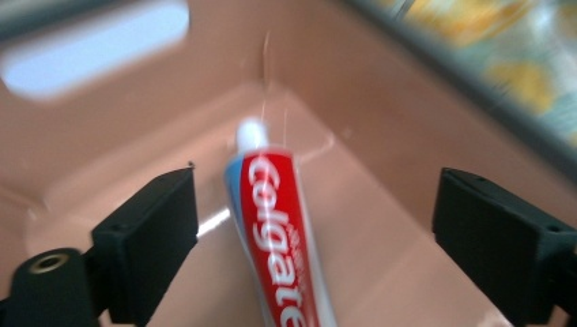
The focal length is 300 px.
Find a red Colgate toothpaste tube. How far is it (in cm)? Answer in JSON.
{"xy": [272, 224], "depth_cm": 11.6}
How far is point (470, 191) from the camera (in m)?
0.079
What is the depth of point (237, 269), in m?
0.149
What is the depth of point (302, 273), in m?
0.109
